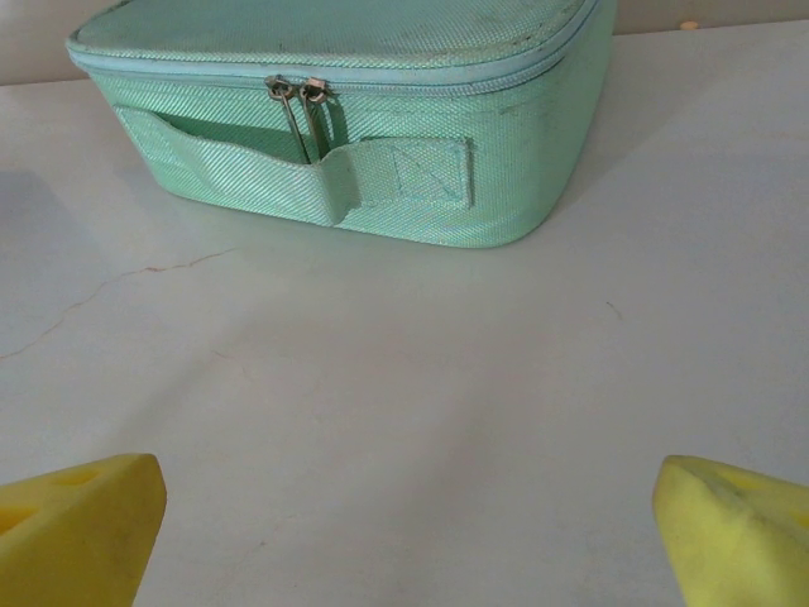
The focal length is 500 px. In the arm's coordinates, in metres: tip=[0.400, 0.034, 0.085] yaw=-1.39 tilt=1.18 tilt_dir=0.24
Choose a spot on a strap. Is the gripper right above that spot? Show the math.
Strap: at (374, 171)
Where the gripper would land: (445, 572)
Error right in the image ≈ -0.019 m
Error up in the image ≈ 0.142 m
Image right, in the arm's axes = (cos(yaw), sin(yaw)) = (cos(-1.39), sin(-1.39)) = (0.180, -0.984)
Image up, in the arm's axes = (-sin(yaw), cos(yaw)) = (0.984, 0.180)
Move = error right × image right + error up × image up = -0.019 × (0.180, -0.984) + 0.142 × (0.984, 0.180) = (0.136, 0.044) m
Goal = tip + move = (0.400, 0.034) + (0.136, 0.044) = (0.536, 0.078) m
Distance to move = √(0.136² + 0.044²) = 0.143 m
Lined up (within 0.02 m)? 0.143 ≥ 0.02, so no
